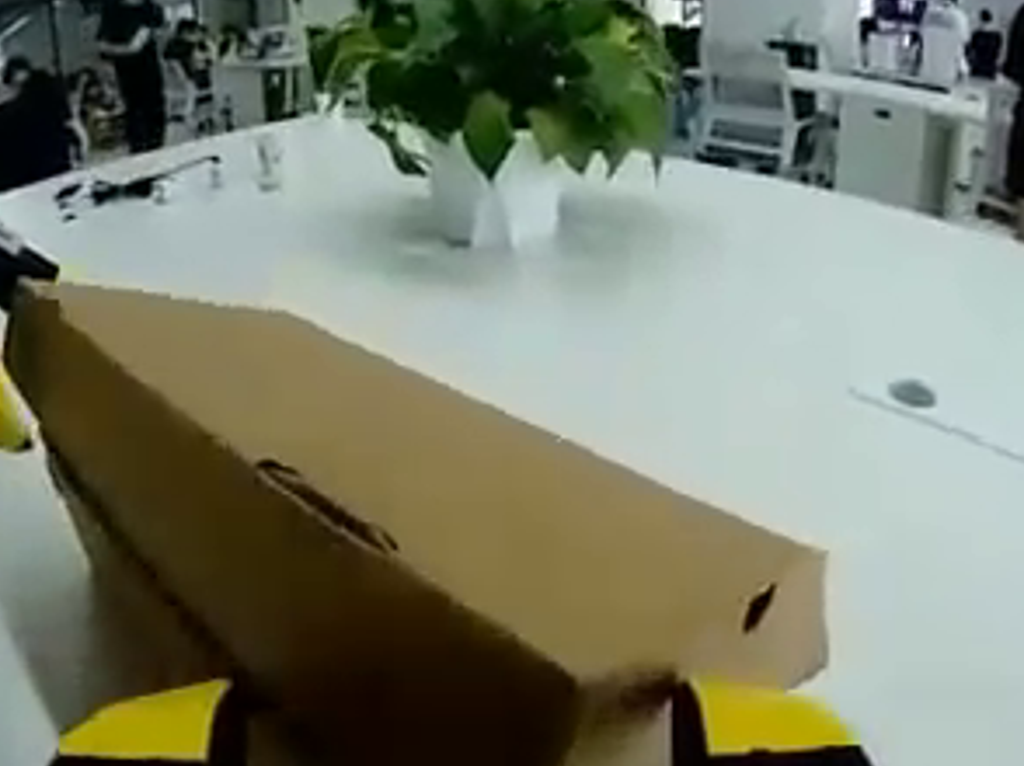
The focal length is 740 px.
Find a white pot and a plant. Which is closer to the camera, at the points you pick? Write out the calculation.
White pot: at (506, 210), depth ≈ 74.4 cm
Plant: at (475, 60), depth ≈ 63.3 cm
Compare the depths: 63.3 < 74.4
Answer: plant
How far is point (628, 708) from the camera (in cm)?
10.1
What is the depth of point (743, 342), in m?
0.546
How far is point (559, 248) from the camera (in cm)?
75.8
